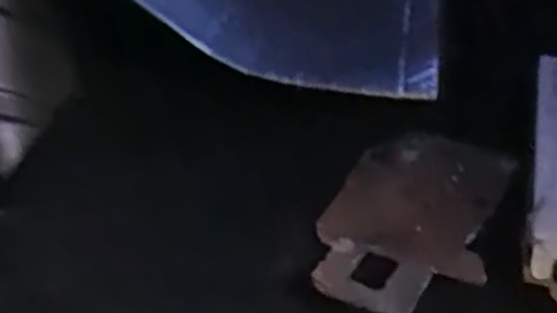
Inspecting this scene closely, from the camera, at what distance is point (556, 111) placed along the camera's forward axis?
0.774m

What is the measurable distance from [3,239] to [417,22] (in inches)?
22.60

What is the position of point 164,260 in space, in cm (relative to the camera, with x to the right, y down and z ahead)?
(-12.3, 11.3, 81.5)

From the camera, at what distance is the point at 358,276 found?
683mm

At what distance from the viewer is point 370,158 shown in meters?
0.792

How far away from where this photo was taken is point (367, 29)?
38.80 inches

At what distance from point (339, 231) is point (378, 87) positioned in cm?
21.2

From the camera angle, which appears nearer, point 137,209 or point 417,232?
point 417,232

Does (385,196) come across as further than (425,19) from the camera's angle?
No

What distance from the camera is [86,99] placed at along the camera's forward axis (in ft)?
3.119

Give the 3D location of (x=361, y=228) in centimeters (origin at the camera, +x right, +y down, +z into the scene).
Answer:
(8.0, 7.0, 71.4)

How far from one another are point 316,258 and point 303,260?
13mm

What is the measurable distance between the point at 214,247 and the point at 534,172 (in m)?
0.338

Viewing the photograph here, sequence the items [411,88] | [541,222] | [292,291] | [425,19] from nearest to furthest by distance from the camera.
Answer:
1. [541,222]
2. [292,291]
3. [411,88]
4. [425,19]

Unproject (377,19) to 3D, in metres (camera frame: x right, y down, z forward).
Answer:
(0.132, -0.183, 0.994)

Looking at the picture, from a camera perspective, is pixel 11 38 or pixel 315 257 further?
pixel 11 38

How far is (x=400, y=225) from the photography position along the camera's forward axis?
710mm

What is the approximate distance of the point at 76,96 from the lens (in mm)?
952

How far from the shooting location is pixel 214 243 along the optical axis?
0.800 m

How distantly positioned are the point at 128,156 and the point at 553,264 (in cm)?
57.1

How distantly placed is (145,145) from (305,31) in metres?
0.256

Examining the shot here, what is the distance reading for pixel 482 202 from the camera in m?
0.700

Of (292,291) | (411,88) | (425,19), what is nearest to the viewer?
(292,291)
